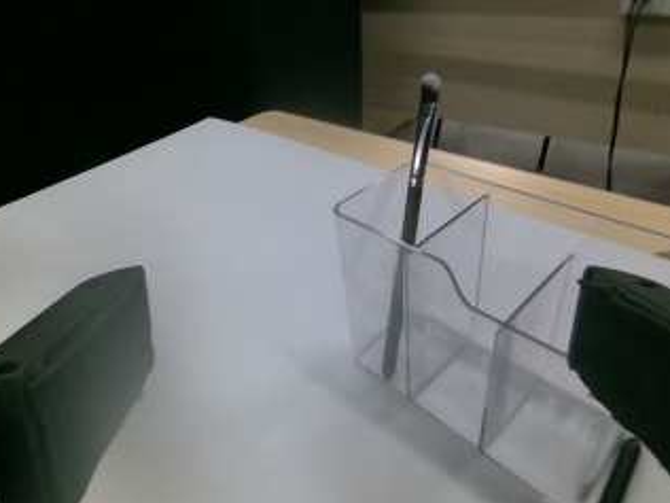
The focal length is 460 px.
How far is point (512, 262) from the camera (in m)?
0.214
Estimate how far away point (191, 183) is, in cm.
47.0
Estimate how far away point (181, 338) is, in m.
0.294
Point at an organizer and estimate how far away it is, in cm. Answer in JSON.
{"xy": [446, 310], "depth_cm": 17.7}
